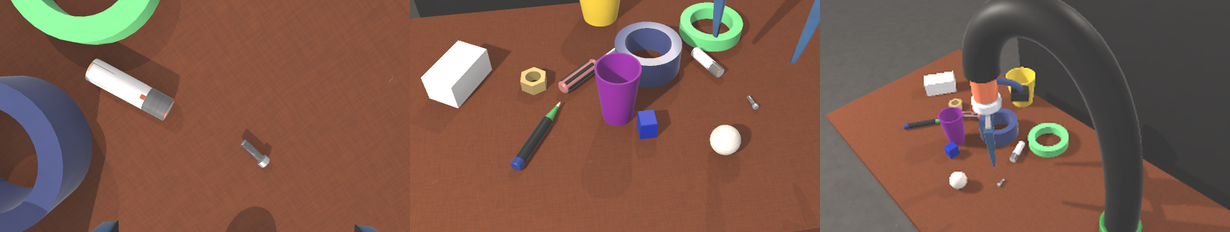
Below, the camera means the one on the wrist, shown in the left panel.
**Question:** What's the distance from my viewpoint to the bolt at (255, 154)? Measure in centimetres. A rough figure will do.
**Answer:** about 24 cm

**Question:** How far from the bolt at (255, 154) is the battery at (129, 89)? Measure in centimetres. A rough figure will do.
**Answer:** about 11 cm

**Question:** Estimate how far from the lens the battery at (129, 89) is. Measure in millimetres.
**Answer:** about 225 mm

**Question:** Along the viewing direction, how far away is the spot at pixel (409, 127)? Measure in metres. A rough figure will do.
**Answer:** about 0.24 m

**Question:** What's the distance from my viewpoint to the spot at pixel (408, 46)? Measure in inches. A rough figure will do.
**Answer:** about 9 in

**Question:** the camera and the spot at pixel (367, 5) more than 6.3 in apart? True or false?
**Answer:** true

